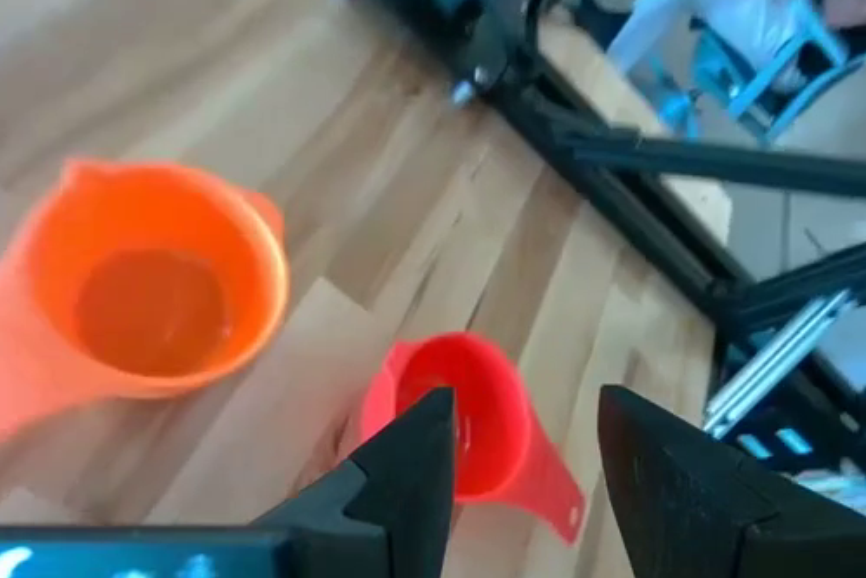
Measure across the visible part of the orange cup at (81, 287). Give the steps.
Physical size ≈ 7.3 cm
Opposite edges: (50, 193), (118, 395)
Apparent size = √((118 − 50)² + (395 − 193)²) = 213 px
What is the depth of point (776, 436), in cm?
59.4
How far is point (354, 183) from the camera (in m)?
0.329
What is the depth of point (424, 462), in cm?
7.4
